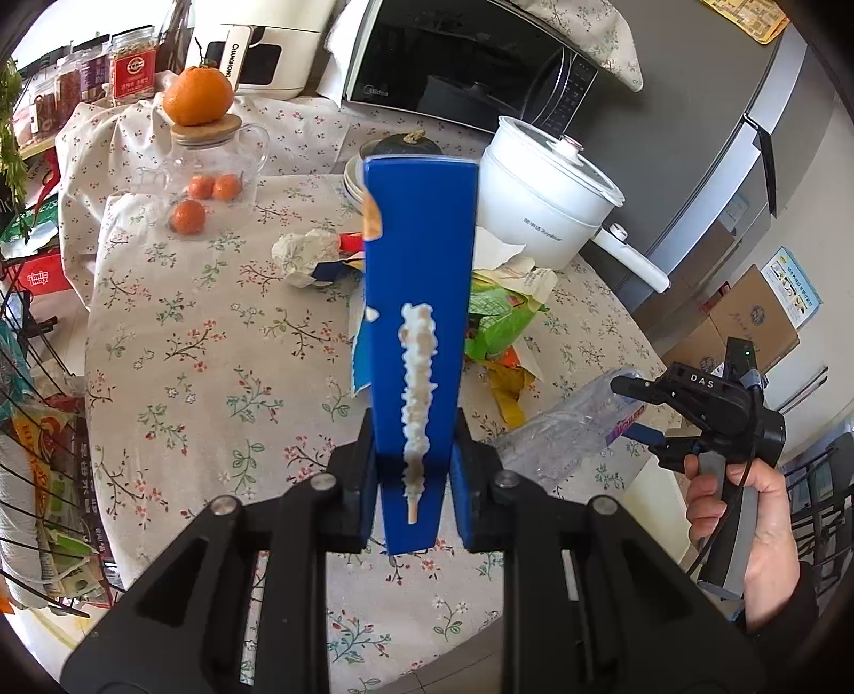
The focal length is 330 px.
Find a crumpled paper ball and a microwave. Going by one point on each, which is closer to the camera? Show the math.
Crumpled paper ball: at (303, 254), depth ≈ 28.4 cm
Microwave: at (469, 63), depth ≈ 39.0 cm
Comparison: 28.4 < 39.0
Answer: crumpled paper ball
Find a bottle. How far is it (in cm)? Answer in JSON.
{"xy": [566, 426], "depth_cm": 24.4}
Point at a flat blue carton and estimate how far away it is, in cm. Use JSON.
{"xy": [419, 298], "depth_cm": 7.3}
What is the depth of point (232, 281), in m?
0.293
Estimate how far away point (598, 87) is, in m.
0.558
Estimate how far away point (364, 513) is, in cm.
7.1
